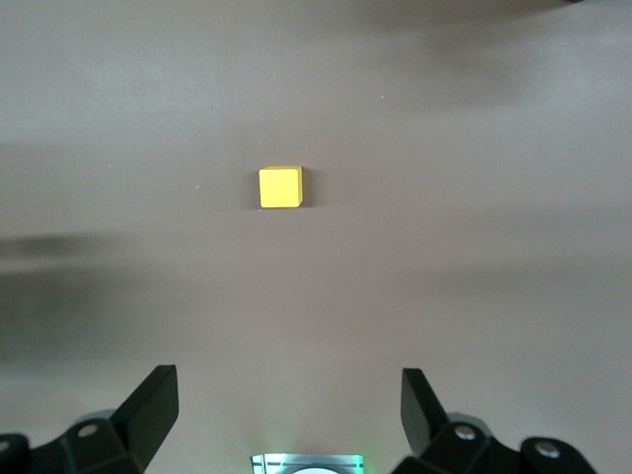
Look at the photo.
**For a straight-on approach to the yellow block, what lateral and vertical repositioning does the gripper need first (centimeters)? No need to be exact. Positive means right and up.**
(-4, +9)

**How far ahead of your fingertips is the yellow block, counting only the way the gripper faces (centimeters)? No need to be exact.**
34

